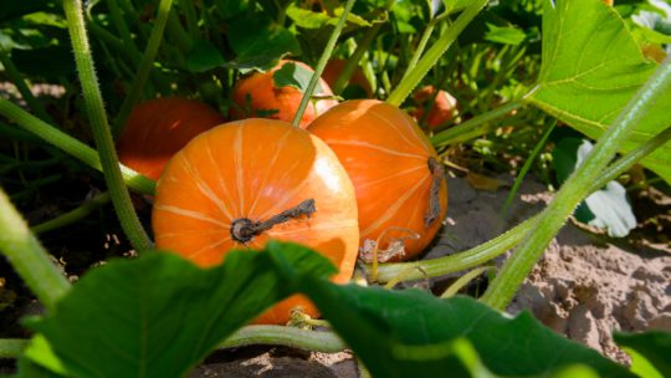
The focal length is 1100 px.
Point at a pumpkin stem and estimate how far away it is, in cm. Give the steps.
Position in the image: (257, 228)
Opposite edges: (231, 235), (313, 205)
Span in pixels = √((313 - 231)² + (235 - 205)²) = 87 px
Real span ≈ 8.1 cm
Distance = focal length · real span / span in pixels = 1100 · 8.1 / 87 = 102.4 cm
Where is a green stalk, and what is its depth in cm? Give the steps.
Position in the image: (286, 338)
Opposite edges: (220, 343), (344, 343)
Span in pixels = 344 - 220 = 124 px
Real span ≈ 10.8 cm
Distance = focal length · real span / span in pixels = 1100 · 10.8 / 124 = 95.8 cm
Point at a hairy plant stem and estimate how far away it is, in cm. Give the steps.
Position in the image: (474, 126)
Opposite edges: (434, 144), (523, 102)
Span in pixels = √((523 - 434)² + (144 - 102)²) = 98 px
Real span ≈ 11.7 cm
Distance = focal length · real span / span in pixels = 1100 · 11.7 / 98 = 131.3 cm
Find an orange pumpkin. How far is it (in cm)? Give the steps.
Position in the image: (254, 195)
Opposite edges: (159, 185), (356, 213)
Span in pixels = √((356 - 159)² + (213 - 185)²) = 199 px
Real span ≈ 18.8 cm
Distance = focal length · real span / span in pixels = 1100 · 18.8 / 199 = 103.9 cm
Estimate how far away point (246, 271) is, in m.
0.736
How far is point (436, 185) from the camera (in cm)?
116.8
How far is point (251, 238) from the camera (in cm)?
102.3
